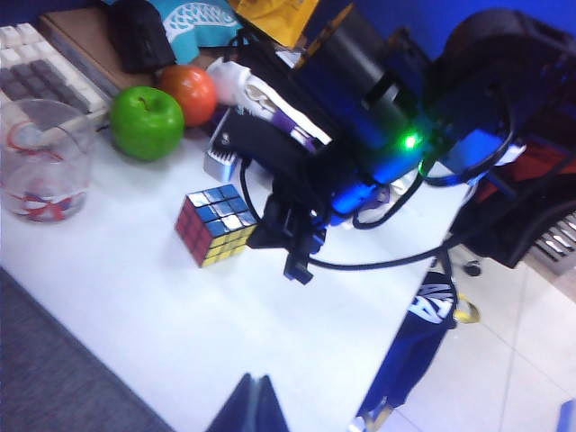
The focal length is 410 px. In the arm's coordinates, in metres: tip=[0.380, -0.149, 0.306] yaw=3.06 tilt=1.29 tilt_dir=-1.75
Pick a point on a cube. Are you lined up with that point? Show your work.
Cube: at (216, 225)
Spot straight below the gripper: below the image
Error right in the image ≈ 0.002 m
Error up in the image ≈ 0.232 m
Image right, in the arm's axes = (cos(yaw), sin(yaw)) = (cos(3.06), sin(3.06)) = (-0.997, 0.082)
Image up, in the arm's axes = (-sin(yaw), cos(yaw)) = (-0.082, -0.997)
Move = error right × image right + error up × image up = 0.002 × (-0.997, 0.082) + 0.232 × (-0.082, -0.997) = (-0.021, -0.231) m
New position = tip + move = (0.380, -0.149) + (-0.021, -0.231) = (0.359, -0.380) m
Distance to move = √((-0.021)² + (-0.231)²) = 0.232 m
Lined up (within 0.02 m)? 0.232 ≥ 0.02, so no
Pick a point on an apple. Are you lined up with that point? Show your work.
Apple: at (146, 123)
Spot straight below the gripper: below the image
Error right in the image ≈ -0.094 m
Error up in the image ≈ 0.334 m
Image right, in the arm's axes = (cos(yaw), sin(yaw)) = (cos(3.06), sin(3.06)) = (-0.997, 0.082)
Image up, in the arm's axes = (-sin(yaw), cos(yaw)) = (-0.082, -0.997)
Move = error right × image right + error up × image up = -0.094 × (-0.997, 0.082) + 0.334 × (-0.082, -0.997) = (0.066, -0.341) m
New position = tip + move = (0.380, -0.149) + (0.066, -0.341) = (0.446, -0.490) m
Distance to move = √(0.066² + (-0.341)²) = 0.347 m
Lined up (within 0.02 m)? 0.347 ≥ 0.02, so no
